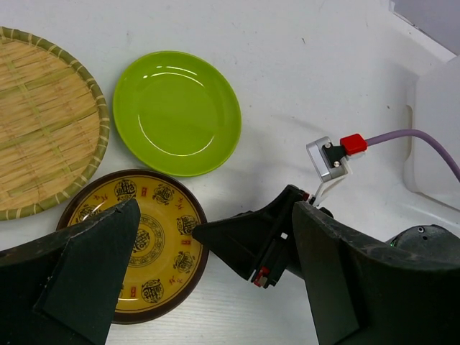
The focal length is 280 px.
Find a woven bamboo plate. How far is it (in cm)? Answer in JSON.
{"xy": [39, 122], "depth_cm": 26.9}
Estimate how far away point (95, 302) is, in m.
0.10
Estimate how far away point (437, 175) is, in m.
0.44
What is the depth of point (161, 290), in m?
0.29
